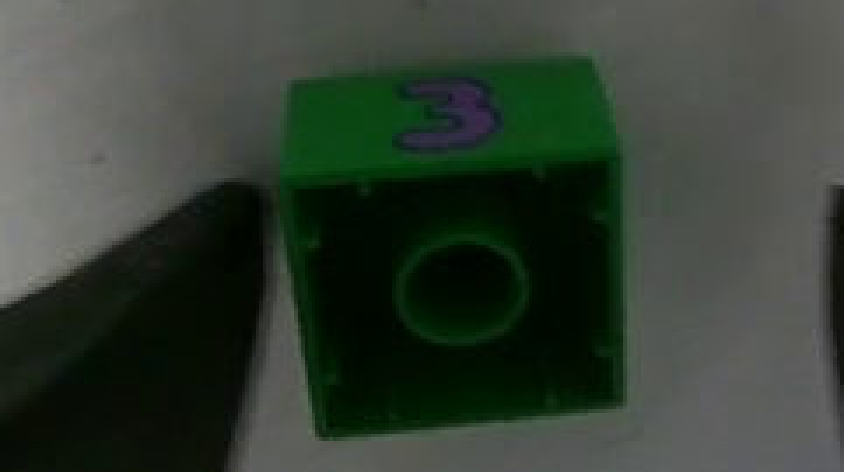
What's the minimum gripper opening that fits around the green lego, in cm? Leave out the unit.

3.1

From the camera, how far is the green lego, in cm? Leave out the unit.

13.3

